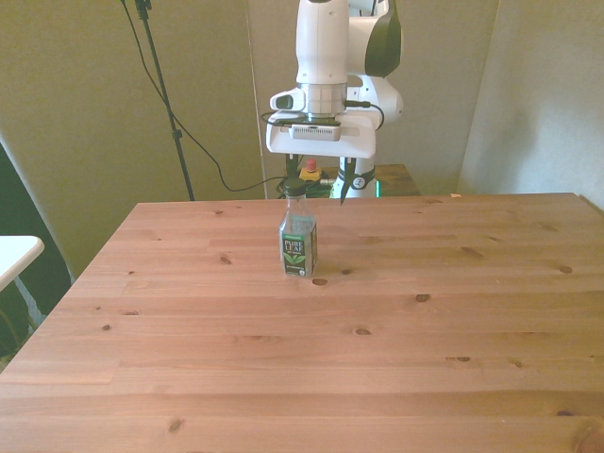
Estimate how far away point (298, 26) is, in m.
0.579
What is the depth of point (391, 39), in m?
0.620
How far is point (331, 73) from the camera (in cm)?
59.3
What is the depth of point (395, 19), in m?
0.637
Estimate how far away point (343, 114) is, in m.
0.635
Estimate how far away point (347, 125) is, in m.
0.642
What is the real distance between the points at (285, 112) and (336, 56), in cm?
12.5
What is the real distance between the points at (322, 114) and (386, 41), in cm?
15.9
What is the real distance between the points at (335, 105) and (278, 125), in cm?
11.3
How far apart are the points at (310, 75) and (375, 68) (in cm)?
13.0
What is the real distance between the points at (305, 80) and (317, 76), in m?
0.022
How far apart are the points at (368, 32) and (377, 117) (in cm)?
14.1
